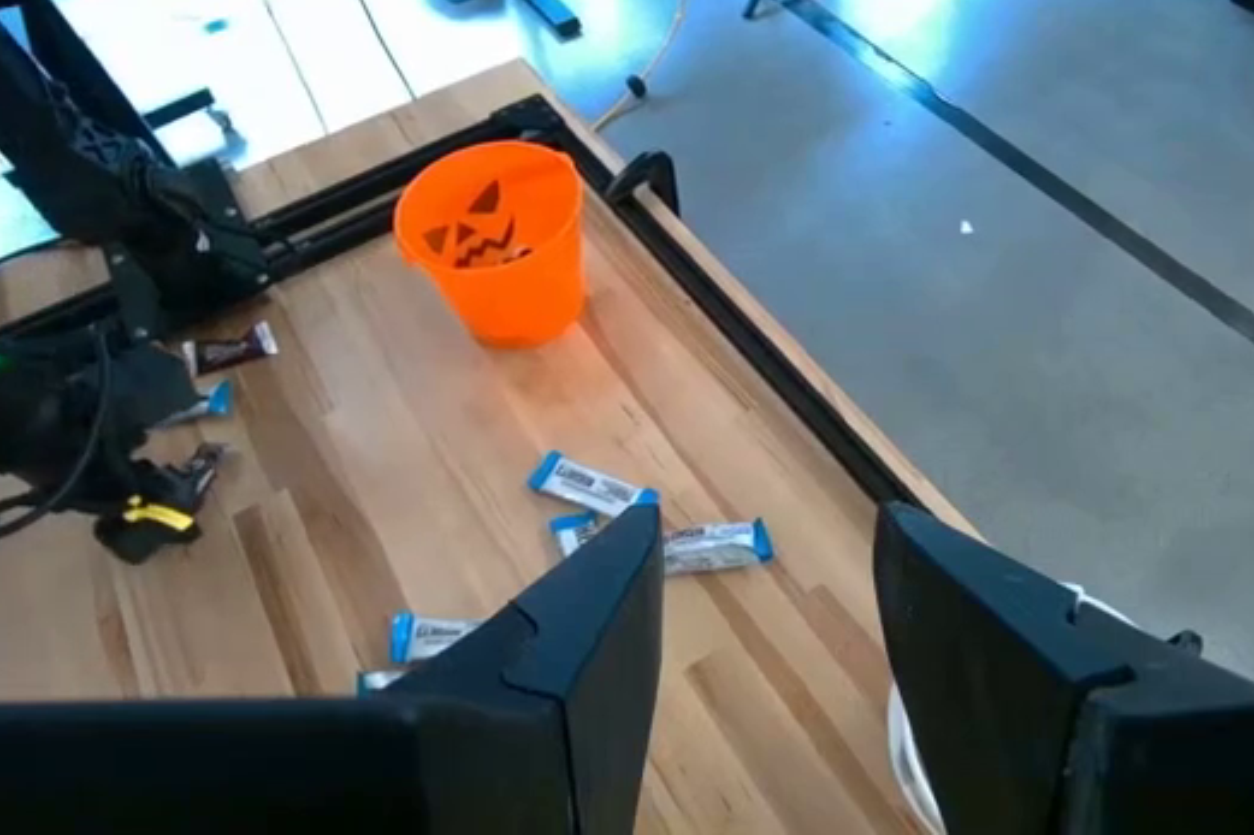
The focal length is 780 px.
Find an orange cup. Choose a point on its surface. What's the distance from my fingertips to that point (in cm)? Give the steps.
Where the fingertips would meet: at (782, 534), depth ≈ 10.9 cm
Orange cup: at (484, 222), depth ≈ 68.9 cm
Forward = object depth − fingertip depth = 68.9 − 10.9 = 58.0 cm
Right of the fingertips ≈ -20.7 cm
Down from the fingertips ≈ -17.7 cm
Straight-line distance = √(forward² + right² + down²) = √(58.0² + (-20.7)² + (-17.7)²) = 64.1 cm
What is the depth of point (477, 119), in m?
0.845
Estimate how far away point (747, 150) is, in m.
2.137
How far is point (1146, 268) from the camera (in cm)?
183.7
